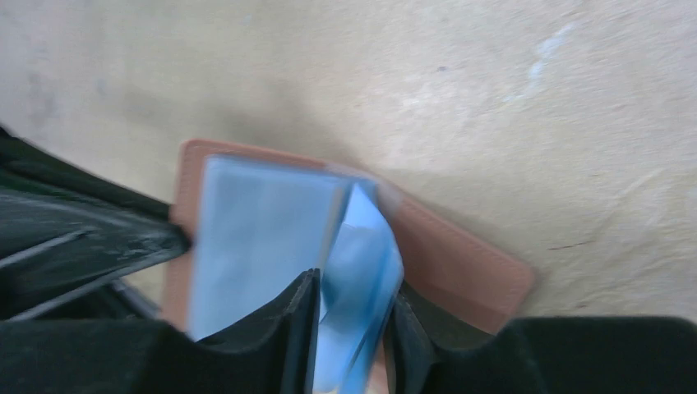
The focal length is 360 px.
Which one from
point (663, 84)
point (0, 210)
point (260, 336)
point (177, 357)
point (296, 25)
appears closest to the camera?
point (177, 357)

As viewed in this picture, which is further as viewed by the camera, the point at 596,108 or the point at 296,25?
the point at 296,25

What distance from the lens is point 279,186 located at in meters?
0.14

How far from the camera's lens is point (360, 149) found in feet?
0.55

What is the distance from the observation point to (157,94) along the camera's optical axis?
25.3 cm

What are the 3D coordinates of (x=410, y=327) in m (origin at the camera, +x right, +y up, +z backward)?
(0.015, -0.033, -0.094)

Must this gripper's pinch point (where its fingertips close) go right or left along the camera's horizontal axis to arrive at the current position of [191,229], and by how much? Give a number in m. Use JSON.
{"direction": "left", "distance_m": 0.068}

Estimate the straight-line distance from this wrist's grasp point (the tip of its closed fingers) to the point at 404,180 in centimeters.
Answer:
4.4

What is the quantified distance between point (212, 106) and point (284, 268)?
0.412ft

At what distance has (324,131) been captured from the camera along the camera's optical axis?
177mm

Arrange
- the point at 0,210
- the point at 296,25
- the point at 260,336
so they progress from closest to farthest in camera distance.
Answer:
the point at 260,336 < the point at 0,210 < the point at 296,25

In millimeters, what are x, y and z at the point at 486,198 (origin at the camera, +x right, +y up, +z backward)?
(51, 2, -139)

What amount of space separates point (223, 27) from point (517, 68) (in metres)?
0.16

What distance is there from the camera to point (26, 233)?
13.1cm

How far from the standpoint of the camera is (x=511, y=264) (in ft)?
0.45

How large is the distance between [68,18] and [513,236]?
396 millimetres

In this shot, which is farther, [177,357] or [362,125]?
[362,125]

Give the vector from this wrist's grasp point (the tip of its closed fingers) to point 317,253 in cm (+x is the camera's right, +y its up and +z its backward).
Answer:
(-1.4, 0.4, -0.4)

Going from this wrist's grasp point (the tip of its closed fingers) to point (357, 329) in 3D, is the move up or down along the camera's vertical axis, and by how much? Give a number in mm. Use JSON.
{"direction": "down", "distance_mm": 23}

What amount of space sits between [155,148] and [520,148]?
253 mm

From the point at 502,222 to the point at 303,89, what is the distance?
0.11 m

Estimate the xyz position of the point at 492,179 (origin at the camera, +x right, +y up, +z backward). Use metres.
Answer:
(0.053, 0.009, -0.136)

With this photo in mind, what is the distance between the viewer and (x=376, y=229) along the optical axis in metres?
0.14

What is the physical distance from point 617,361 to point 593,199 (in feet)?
0.35

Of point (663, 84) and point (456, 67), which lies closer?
point (663, 84)

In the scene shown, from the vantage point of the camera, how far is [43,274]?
140 mm

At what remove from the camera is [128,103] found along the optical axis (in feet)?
0.91
